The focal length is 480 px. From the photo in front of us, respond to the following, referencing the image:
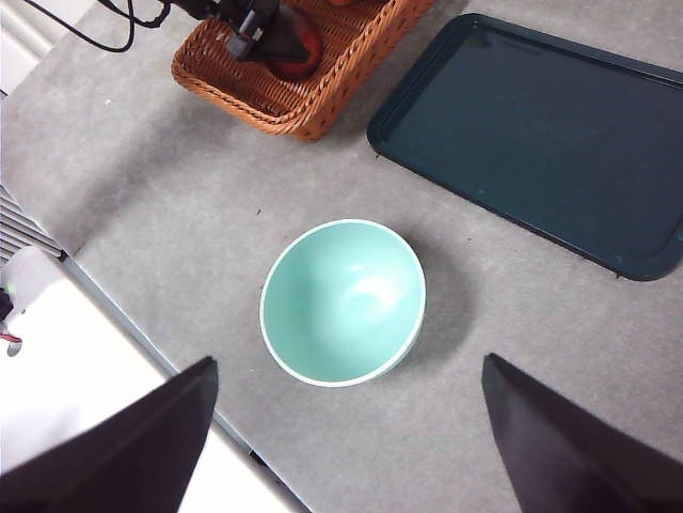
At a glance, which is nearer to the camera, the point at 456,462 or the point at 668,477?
the point at 668,477

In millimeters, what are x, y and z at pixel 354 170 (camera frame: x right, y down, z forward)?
(4, -77, 437)

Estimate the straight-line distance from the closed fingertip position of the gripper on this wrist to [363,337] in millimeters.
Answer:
246

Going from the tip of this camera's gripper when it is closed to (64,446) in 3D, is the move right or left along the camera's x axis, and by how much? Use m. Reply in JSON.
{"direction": "left", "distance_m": 0.049}

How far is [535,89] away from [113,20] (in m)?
0.587

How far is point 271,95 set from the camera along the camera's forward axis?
49.8cm

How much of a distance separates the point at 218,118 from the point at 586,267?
39.3 centimetres

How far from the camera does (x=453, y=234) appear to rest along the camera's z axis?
1.248 ft

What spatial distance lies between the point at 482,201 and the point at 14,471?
34.8 centimetres

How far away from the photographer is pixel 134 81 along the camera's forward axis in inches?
23.62

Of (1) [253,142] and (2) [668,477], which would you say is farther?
(1) [253,142]

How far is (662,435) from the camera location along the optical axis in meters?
0.285

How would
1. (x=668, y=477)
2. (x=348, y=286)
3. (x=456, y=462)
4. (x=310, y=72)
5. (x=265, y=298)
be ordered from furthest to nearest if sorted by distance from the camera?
1. (x=310, y=72)
2. (x=348, y=286)
3. (x=265, y=298)
4. (x=456, y=462)
5. (x=668, y=477)

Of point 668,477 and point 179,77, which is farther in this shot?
point 179,77

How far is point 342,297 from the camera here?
1.270ft

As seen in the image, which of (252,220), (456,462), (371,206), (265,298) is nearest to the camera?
(456,462)

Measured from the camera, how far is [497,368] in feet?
0.366

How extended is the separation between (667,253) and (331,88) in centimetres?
27.7

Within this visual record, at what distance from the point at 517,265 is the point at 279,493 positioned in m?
0.238

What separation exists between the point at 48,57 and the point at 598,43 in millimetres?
712

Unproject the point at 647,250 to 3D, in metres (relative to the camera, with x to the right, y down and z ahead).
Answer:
(0.199, -0.003, 0.324)

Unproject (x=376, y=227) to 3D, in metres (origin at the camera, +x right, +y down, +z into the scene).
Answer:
(0.019, -0.020, 0.342)

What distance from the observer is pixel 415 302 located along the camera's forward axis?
0.334 metres

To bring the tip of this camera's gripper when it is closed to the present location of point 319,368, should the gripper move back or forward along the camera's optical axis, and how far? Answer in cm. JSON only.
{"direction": "forward", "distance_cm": 20.7}

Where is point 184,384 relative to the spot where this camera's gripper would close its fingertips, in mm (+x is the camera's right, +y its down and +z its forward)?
(-37, -2, -19)

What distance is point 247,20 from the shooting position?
1.350ft

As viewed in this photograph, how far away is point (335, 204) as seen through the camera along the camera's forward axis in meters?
0.429
